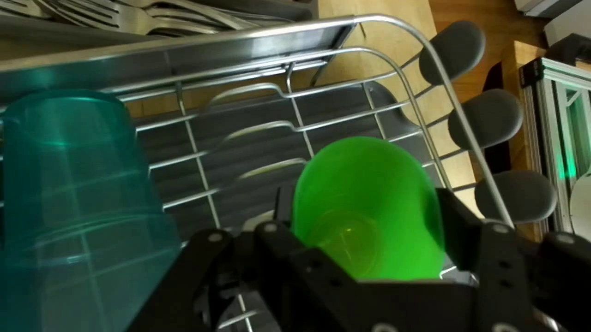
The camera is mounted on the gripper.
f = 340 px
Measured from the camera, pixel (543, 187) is twenty-three centimetres away.
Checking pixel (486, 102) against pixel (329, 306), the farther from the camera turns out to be pixel (486, 102).
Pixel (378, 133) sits thirty-two centimetres from the camera.
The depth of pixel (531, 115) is fifty-three centimetres.
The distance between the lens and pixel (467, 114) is twenty-six centimetres.
